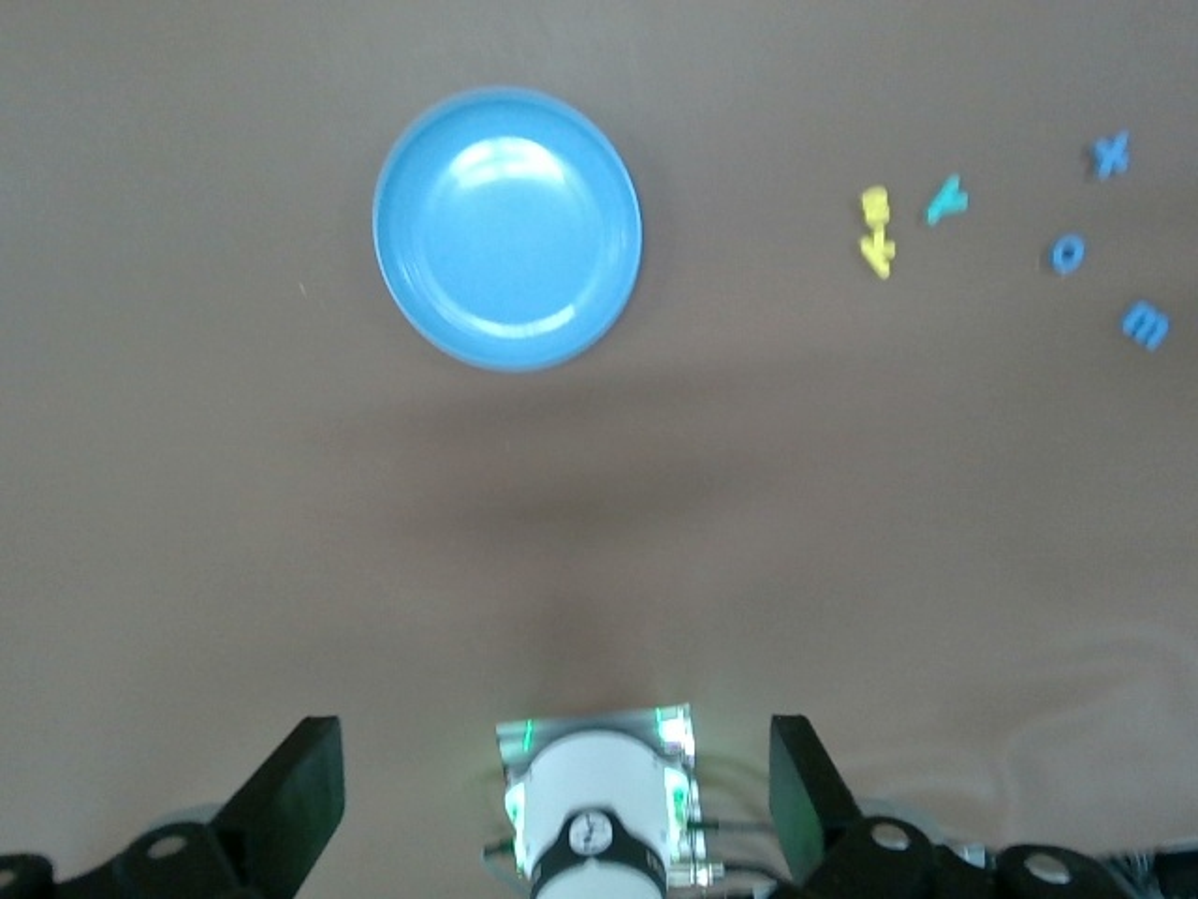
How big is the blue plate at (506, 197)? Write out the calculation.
Physical span ≈ 20.2 cm
Edges: (508, 88), (508, 369)
Span in the image = 369 - 88 = 281 px
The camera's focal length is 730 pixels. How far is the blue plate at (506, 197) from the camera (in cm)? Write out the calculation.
Depth = focal length · physical span / span in the image = 730 · 20.2 / 281 = 52.5 cm
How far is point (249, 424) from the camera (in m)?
0.60
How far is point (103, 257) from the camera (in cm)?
55.4
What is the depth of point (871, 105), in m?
0.54
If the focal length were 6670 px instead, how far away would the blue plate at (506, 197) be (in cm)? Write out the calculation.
Depth = focal length · physical span / span in the image = 6670 · 20.2 / 281 = 479.5 cm
